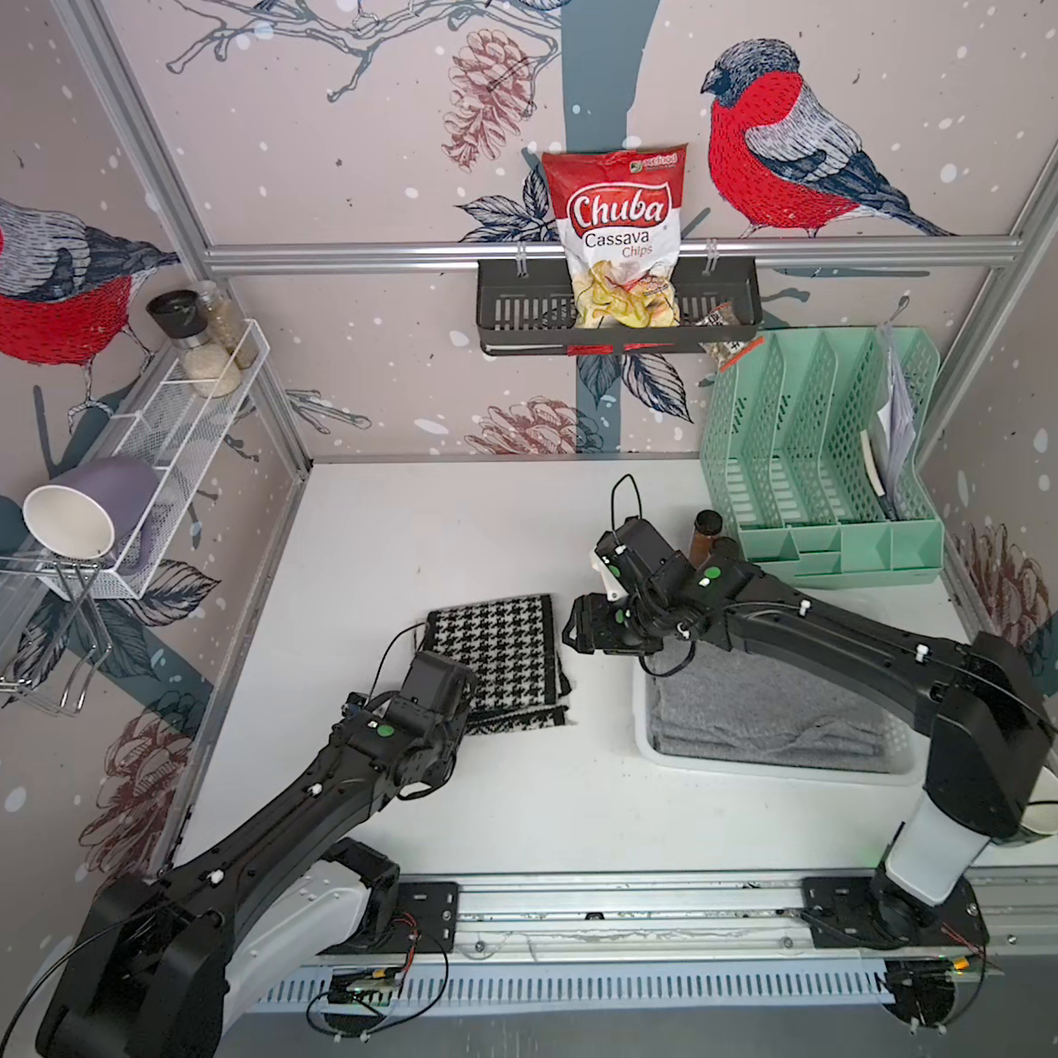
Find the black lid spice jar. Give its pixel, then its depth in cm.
(212, 370), 84.5 cm
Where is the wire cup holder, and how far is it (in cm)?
(28, 629), 68.0 cm
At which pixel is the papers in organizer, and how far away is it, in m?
(888, 445), 0.940 m
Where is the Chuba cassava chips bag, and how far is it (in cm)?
(622, 266), 86.6 cm
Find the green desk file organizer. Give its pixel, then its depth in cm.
(808, 437), 112.7 cm
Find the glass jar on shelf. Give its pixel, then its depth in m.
(224, 318), 0.862 m
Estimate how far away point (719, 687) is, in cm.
84.2
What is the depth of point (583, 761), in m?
0.872
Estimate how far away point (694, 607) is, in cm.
59.6
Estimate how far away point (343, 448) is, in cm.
126.9
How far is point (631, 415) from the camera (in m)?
1.228
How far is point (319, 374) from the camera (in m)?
1.145
